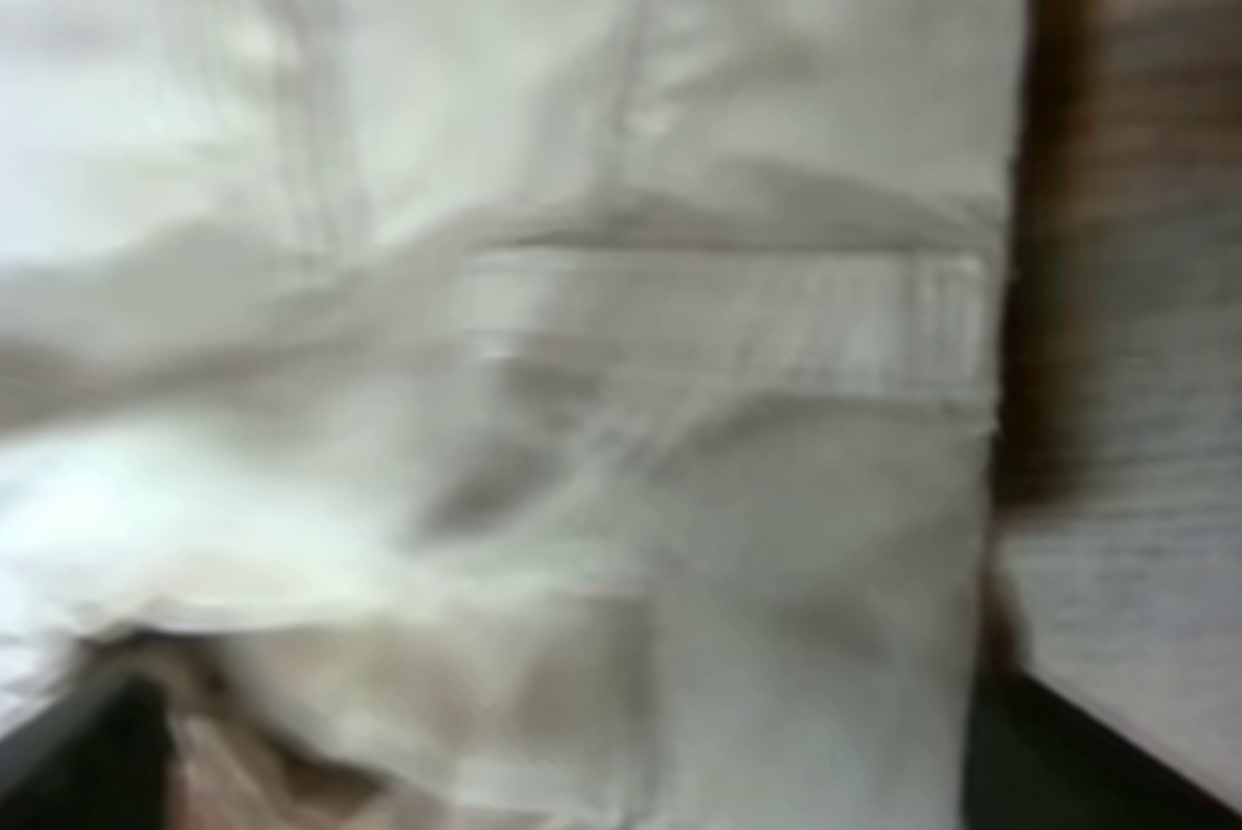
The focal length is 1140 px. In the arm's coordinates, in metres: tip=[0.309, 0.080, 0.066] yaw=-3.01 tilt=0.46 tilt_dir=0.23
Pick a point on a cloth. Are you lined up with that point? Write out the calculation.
Cloth: pixel (236, 124)
Where the gripper would land: (758, 425)
Error right in the image ~ -0.078 m
Error up in the image ~ 0.026 m
Image right, in the arm's axes = (cos(yaw), sin(yaw)) = (cos(-3.01), sin(-3.01)) = (-0.991, -0.131)
Image up, in the arm's axes = (-sin(yaw), cos(yaw)) = (0.131, -0.991)
Move = error right * image right + error up * image up = -0.078 * (-0.991, -0.131) + 0.026 * (0.131, -0.991) = (0.081, -0.016) m
New position = tip + move = (0.309, 0.080) + (0.081, -0.016) = (0.390, 0.064) m
Length of the move = sqrt(0.081**2 + (-0.016)**2) = 0.083 m
Lined up (within 0.02 m)? 0.083 >= 0.02, so no
